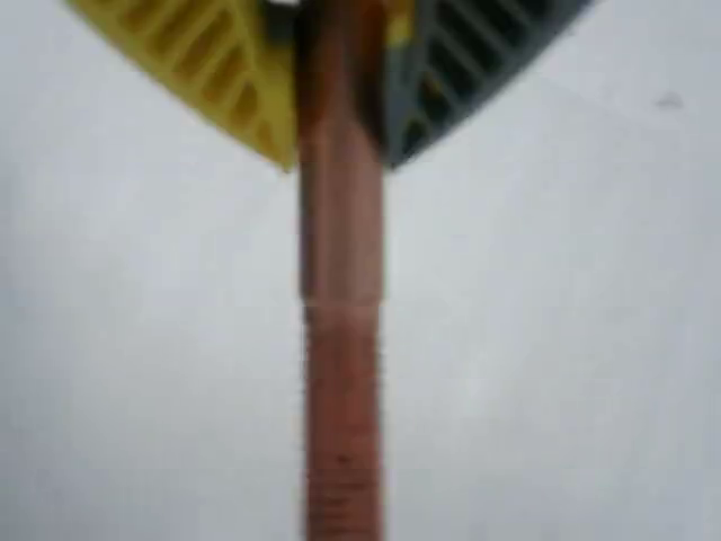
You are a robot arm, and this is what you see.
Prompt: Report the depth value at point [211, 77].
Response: 3.1 inches

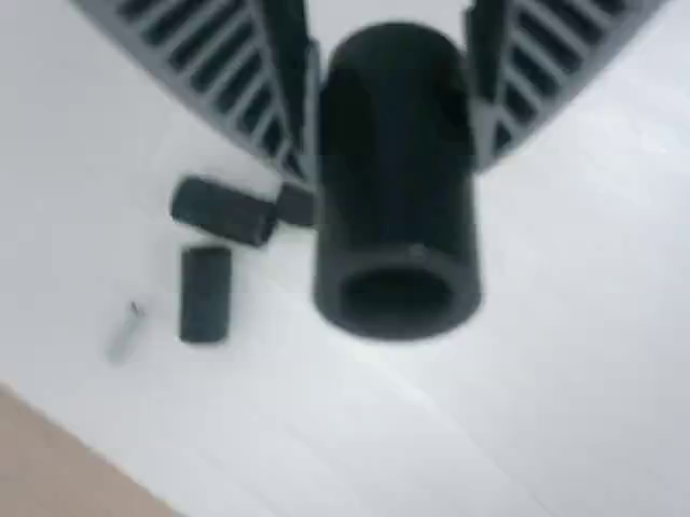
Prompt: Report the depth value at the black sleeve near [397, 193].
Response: 4.1 inches

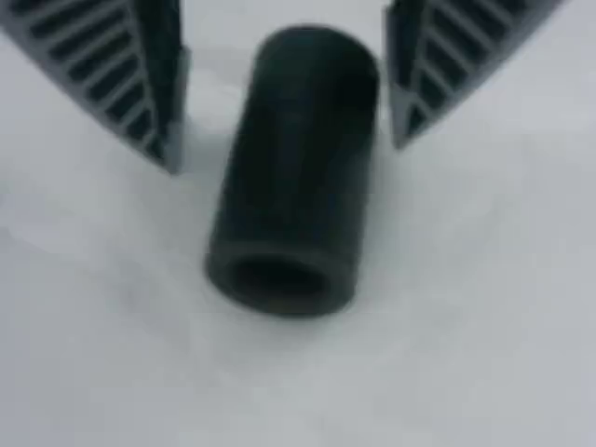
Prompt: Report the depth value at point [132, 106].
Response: 3.6 inches

